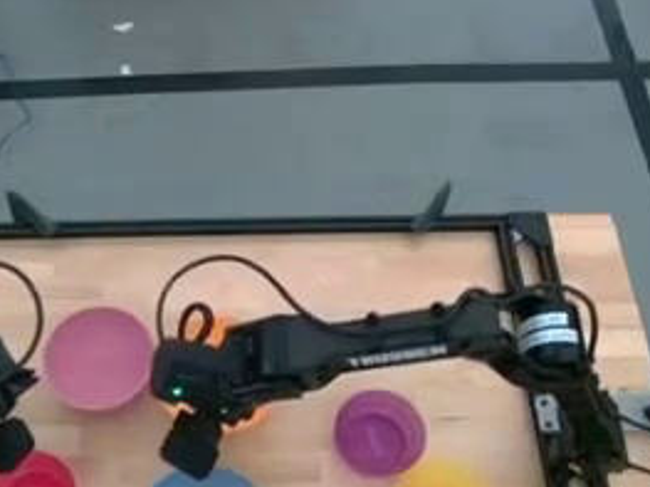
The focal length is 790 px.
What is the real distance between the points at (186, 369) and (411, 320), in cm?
22.2
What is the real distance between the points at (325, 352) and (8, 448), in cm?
34.3
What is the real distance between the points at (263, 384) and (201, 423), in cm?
16.7
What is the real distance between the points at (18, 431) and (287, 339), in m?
0.300
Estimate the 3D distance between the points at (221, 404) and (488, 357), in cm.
28.5
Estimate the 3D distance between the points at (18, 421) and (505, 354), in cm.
48.9
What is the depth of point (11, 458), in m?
0.824
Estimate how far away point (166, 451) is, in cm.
87.5
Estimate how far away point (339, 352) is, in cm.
73.5
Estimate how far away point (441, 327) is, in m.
0.706
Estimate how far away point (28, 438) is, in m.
0.827
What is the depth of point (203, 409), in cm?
89.6
